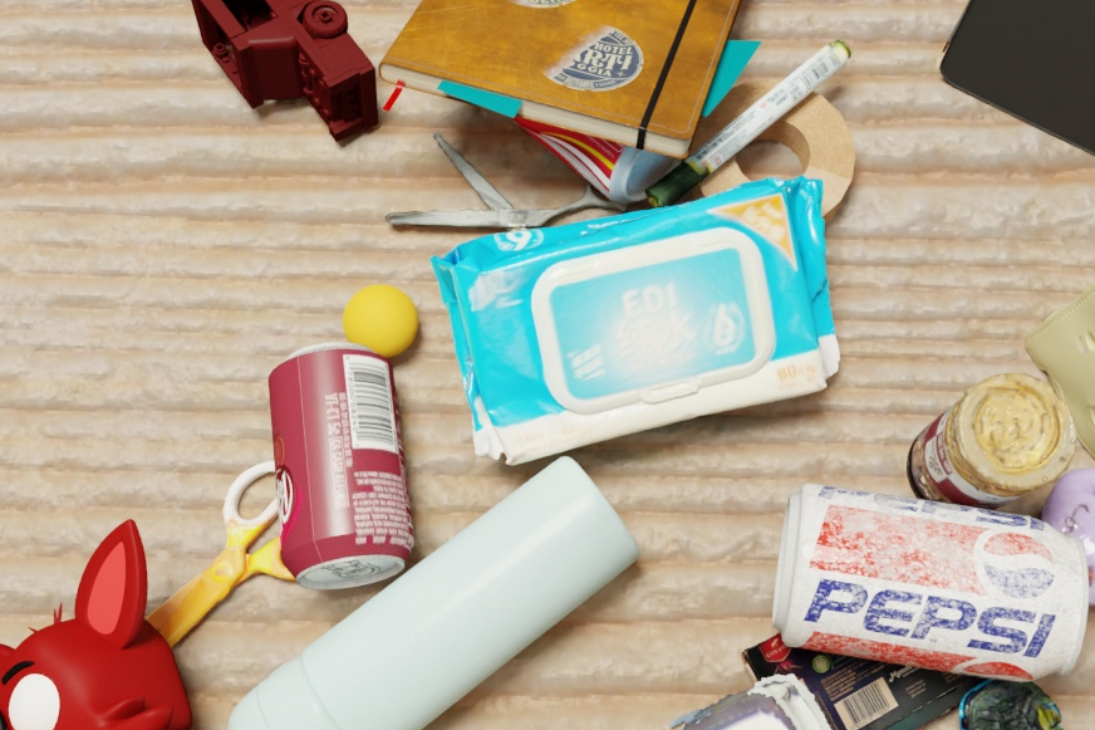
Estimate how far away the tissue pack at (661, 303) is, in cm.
60.0
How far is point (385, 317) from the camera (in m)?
0.60
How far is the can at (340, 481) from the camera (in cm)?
58.2
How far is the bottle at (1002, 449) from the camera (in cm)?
57.5
